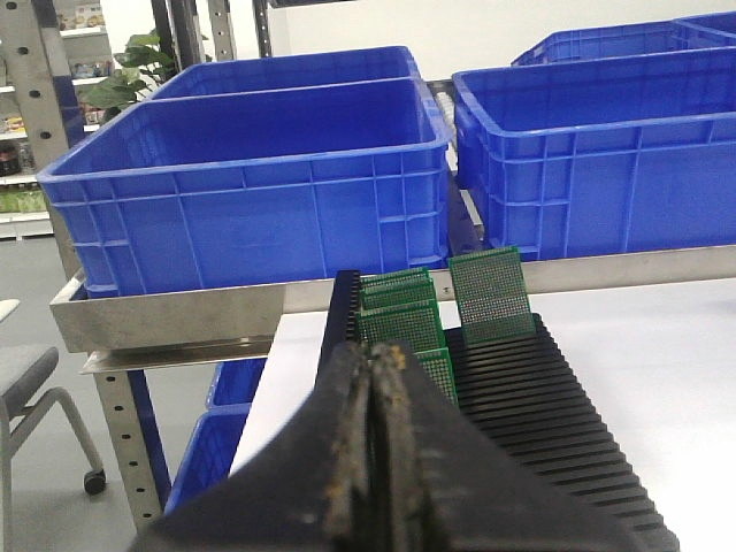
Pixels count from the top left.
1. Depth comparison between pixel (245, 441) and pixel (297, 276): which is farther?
Pixel (297, 276).
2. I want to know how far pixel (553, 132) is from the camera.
About 551 millimetres.
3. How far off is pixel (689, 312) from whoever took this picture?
About 551 millimetres.
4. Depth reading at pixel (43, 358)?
About 1259 millimetres.
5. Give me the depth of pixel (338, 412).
About 91 millimetres.
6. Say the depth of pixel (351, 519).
About 65 millimetres.
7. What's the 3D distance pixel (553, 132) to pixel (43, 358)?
About 1199 millimetres.
